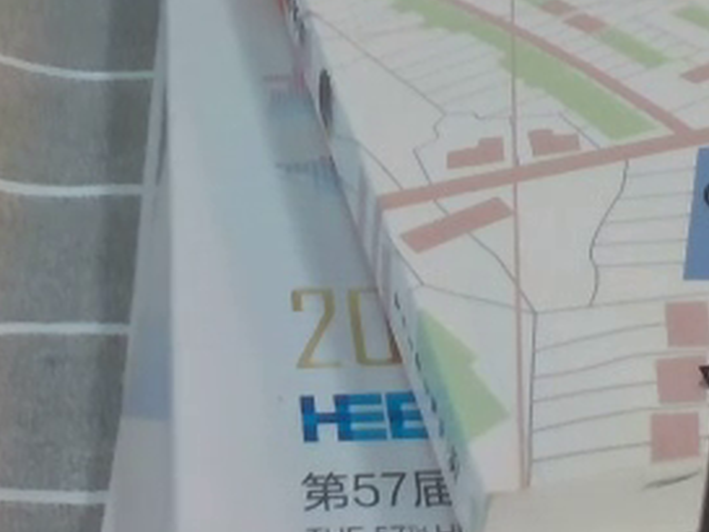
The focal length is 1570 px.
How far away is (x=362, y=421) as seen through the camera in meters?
0.256

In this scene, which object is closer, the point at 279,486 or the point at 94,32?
the point at 279,486

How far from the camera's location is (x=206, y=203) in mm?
291

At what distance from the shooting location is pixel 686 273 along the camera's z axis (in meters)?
0.259

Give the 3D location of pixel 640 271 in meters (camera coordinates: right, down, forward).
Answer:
(0.046, 0.001, 0.259)

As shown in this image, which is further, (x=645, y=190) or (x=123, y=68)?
(x=123, y=68)

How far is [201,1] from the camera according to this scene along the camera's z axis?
336mm

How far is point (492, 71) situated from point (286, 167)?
0.042 metres

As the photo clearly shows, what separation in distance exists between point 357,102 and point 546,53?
0.039 m

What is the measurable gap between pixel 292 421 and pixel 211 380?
0.053ft

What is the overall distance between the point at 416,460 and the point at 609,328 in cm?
3.6

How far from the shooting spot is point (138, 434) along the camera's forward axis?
0.270 meters

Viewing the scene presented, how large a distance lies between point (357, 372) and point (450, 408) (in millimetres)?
27

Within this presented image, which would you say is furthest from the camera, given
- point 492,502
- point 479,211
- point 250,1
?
point 250,1

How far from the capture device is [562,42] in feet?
0.989

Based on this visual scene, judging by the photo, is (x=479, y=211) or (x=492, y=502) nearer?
(x=492, y=502)

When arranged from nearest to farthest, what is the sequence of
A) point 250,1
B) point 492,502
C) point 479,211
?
1. point 492,502
2. point 479,211
3. point 250,1

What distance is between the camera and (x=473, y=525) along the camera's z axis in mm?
236

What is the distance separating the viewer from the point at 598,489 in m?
0.231

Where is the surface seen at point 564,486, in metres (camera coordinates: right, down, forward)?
(0.030, 0.031, 0.230)

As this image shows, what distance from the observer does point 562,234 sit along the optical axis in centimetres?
26.5

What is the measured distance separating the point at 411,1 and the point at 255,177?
49 millimetres

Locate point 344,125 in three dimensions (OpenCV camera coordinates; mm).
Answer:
(-2, -26, 287)
